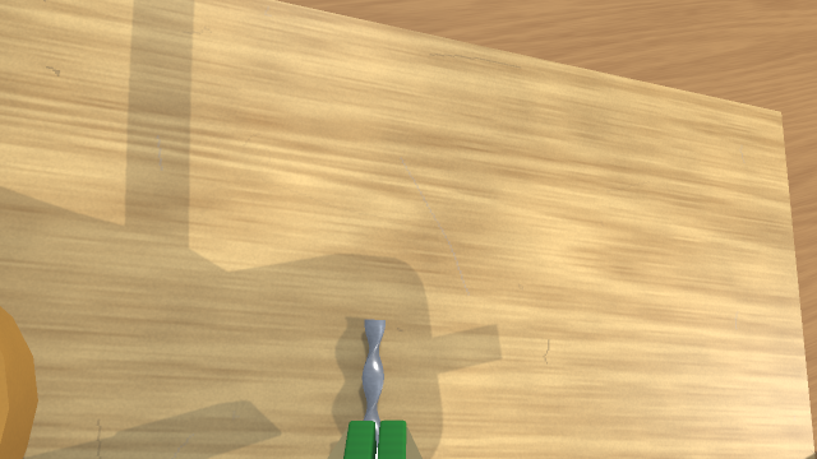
Input: Horizontal and vertical move so the jaws point at the point at x=93, y=286?
Output: 7.8 cm left; 3.4 cm up
Input: How should the TCP move, along its own three axes, to reach the drill bit?
Output: 0.3 cm left; 0.5 cm up; 2.1 cm forward
Input: which direction should the robot hand go, and how much, to face the point at x=363, y=227 straight on
Output: 0.7 cm left; 4.1 cm up
Input: In the tool frame, what's the up-or-down component of the offset to the point at x=257, y=390 from the tool axis?
Output: 0.4 cm up
Input: Estimate the left/right move needed to align the gripper with the point at x=257, y=390.
Output: 3.5 cm left
Input: how far till the fingertips are even with the point at x=257, y=390
Output: 1.4 cm
Input: how far do I still have to push forward to be even with the point at x=363, y=227
Output: 4.8 cm
